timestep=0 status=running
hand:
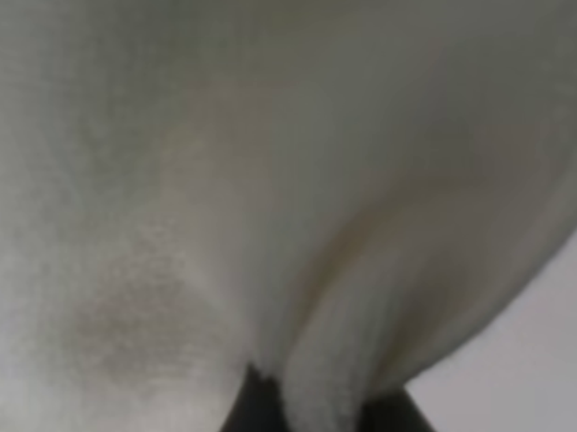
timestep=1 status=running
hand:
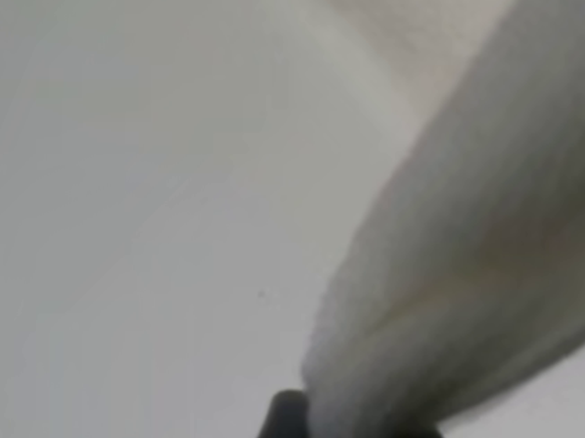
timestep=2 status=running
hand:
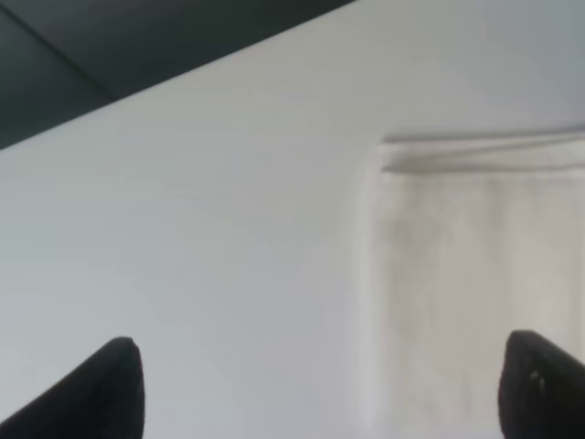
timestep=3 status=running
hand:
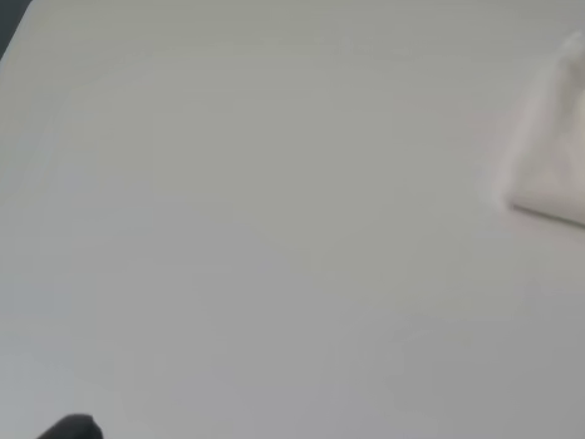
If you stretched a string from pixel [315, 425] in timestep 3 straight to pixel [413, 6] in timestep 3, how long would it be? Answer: 395 mm
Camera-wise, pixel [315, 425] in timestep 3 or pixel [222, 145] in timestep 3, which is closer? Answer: pixel [315, 425] in timestep 3
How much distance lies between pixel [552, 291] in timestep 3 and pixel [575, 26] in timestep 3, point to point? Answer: 273 mm
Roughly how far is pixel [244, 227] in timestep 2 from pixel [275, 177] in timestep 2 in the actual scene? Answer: 36 mm
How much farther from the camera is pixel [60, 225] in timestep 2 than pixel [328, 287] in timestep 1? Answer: 51 mm
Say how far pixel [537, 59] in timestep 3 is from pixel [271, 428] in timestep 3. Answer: 367 mm
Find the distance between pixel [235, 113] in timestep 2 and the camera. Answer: 345 mm
